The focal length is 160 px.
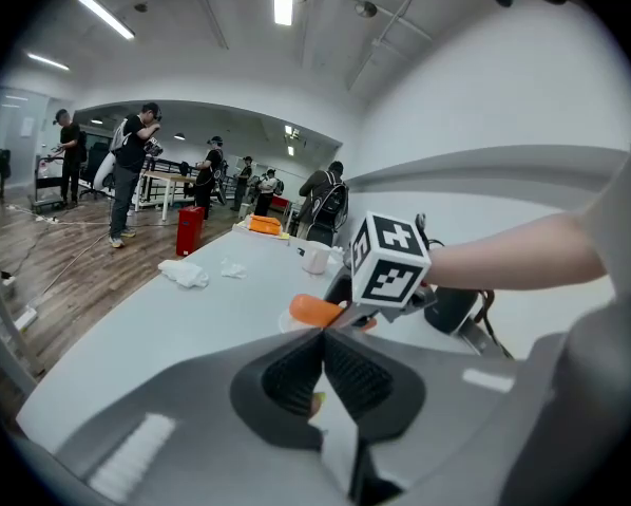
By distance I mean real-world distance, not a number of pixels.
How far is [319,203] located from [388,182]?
0.721 m

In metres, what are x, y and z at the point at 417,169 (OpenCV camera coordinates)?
(0.747, -0.611, 0.969)

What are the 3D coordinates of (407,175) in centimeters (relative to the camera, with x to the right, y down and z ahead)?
(77.2, -64.3, 114.2)

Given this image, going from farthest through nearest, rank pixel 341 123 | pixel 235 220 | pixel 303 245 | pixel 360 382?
pixel 235 220, pixel 341 123, pixel 303 245, pixel 360 382

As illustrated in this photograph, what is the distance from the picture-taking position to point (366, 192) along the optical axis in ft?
5.905

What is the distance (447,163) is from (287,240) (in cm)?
101.2

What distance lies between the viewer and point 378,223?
156 millimetres

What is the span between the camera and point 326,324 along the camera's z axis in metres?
0.246

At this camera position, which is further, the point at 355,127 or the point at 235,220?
the point at 235,220

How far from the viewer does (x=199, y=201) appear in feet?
7.484

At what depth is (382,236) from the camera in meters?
0.145

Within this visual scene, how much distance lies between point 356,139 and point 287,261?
264.5 cm

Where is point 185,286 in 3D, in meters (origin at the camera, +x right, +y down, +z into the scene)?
(-0.242, 0.064, 0.247)

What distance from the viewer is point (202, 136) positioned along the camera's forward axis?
3.208 metres

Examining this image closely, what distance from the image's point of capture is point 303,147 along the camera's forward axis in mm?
3805

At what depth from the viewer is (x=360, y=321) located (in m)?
0.208

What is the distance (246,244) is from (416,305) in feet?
1.730

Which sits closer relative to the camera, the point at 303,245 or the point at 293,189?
the point at 303,245

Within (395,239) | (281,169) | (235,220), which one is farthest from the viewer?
(281,169)

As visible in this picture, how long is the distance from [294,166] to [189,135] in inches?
124.57

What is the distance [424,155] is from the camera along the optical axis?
78.3cm

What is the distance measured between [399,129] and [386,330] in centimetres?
160.6
